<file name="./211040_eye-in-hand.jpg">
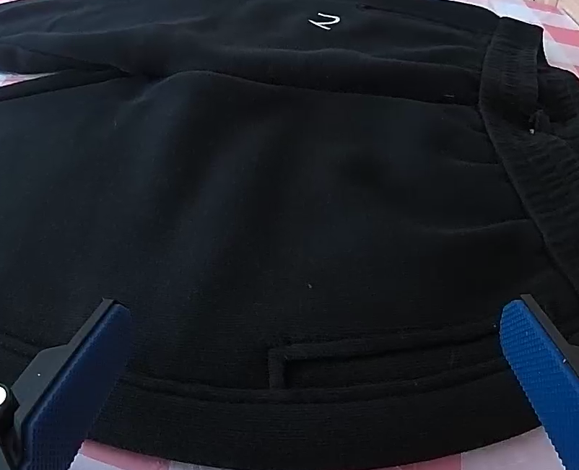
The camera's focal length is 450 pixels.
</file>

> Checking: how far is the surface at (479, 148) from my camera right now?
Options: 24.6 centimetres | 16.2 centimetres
24.6 centimetres
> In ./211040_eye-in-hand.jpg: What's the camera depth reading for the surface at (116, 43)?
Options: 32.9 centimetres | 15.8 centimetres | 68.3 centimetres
32.9 centimetres
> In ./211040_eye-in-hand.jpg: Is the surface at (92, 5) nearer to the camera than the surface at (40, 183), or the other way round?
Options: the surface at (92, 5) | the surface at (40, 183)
the surface at (40, 183)
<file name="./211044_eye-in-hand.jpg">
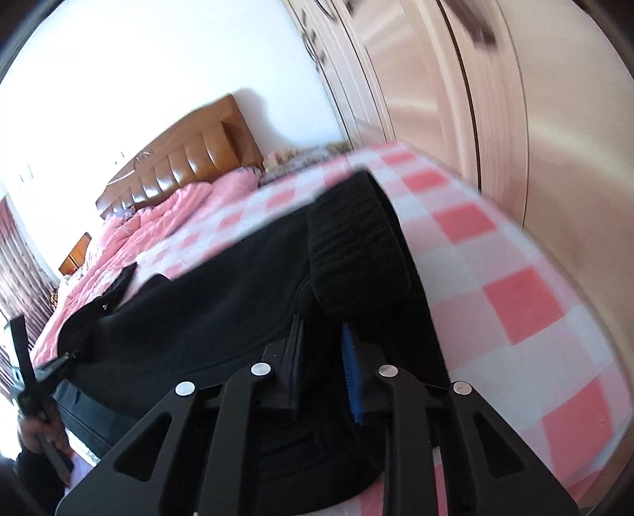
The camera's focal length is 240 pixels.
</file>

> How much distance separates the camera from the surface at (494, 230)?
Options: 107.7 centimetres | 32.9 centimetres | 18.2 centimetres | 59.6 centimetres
18.2 centimetres
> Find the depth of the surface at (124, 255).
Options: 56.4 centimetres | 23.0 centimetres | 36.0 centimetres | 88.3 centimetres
88.3 centimetres
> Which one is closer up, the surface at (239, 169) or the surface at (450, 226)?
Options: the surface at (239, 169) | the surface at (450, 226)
the surface at (450, 226)
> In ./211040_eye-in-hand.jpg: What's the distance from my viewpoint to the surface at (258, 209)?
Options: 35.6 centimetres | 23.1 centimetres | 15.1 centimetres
23.1 centimetres
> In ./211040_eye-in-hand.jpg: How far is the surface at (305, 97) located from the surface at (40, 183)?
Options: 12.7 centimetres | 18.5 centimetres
18.5 centimetres
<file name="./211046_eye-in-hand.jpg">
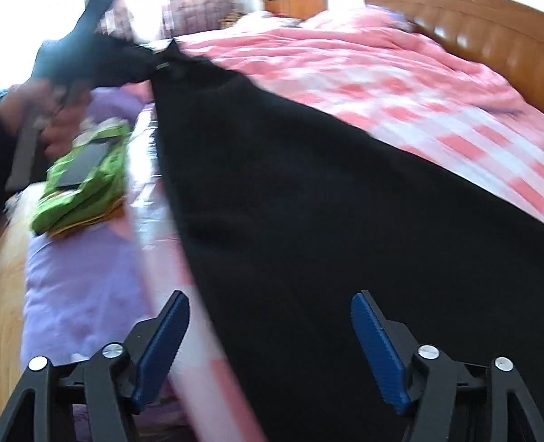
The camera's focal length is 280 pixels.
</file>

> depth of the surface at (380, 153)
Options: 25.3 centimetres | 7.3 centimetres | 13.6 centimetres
25.3 centimetres
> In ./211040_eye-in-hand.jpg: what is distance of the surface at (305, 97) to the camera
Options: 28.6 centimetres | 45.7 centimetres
28.6 centimetres
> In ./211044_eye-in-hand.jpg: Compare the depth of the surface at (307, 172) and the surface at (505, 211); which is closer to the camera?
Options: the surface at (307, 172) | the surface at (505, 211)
the surface at (505, 211)
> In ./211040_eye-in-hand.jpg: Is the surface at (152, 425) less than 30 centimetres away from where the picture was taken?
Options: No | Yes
Yes
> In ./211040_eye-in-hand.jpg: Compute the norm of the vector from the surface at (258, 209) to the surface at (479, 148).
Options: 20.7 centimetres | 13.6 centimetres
13.6 centimetres
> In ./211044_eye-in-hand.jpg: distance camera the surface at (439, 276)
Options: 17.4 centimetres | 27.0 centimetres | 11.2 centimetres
17.4 centimetres
